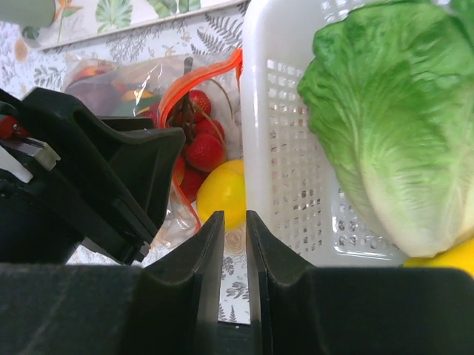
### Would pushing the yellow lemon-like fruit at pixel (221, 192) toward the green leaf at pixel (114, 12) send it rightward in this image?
no

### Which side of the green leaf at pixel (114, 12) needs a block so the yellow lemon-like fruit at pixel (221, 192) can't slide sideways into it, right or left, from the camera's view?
right

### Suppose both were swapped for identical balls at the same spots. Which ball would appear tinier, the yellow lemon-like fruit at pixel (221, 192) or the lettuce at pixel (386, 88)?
the yellow lemon-like fruit

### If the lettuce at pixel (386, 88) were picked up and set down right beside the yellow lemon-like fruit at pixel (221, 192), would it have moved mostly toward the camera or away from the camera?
away from the camera

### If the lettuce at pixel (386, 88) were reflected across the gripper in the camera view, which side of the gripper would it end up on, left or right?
left

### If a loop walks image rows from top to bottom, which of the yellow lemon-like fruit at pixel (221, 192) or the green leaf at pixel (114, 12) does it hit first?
the green leaf

